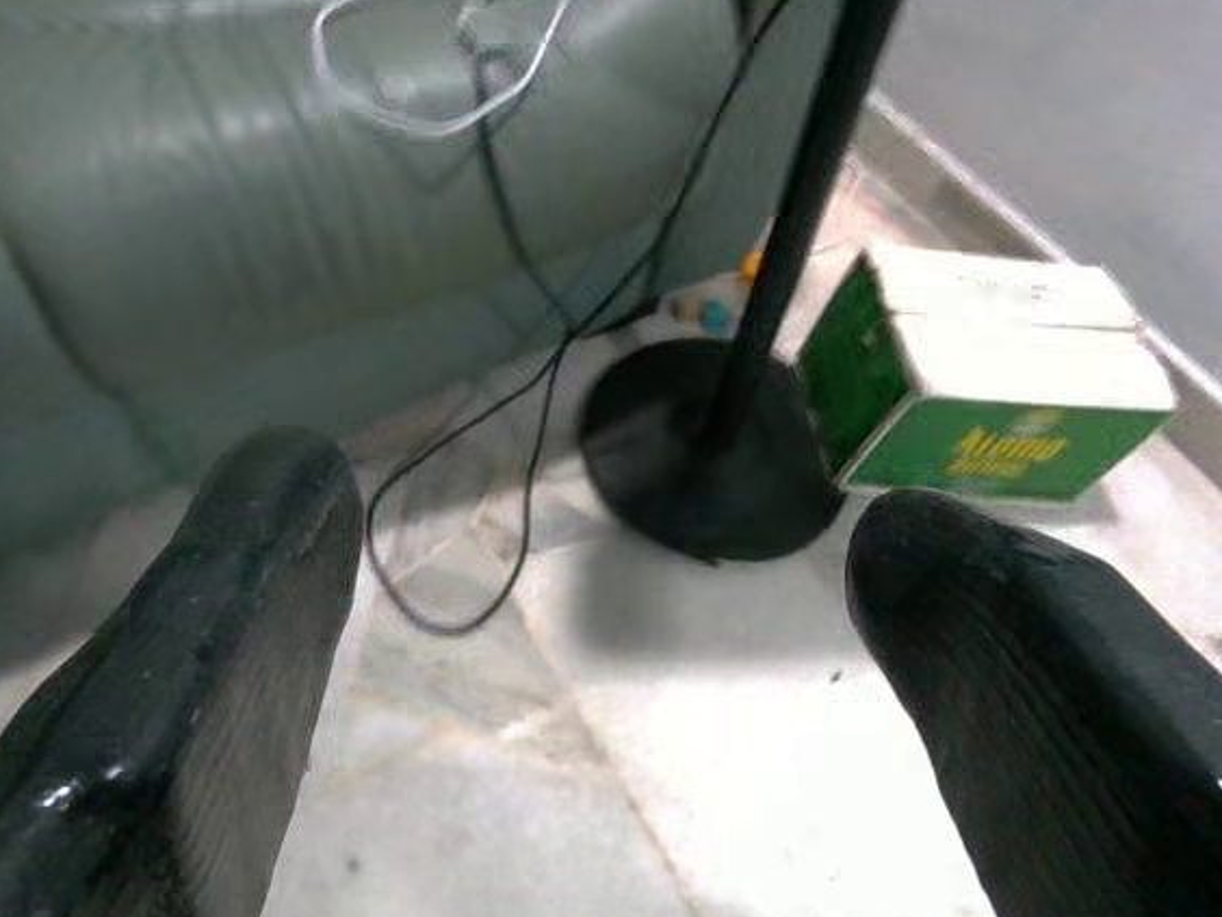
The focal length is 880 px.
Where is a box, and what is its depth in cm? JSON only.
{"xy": [967, 373], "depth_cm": 80.0}
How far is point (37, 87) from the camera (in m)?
0.525
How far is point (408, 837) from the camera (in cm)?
70.6
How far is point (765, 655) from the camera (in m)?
0.816
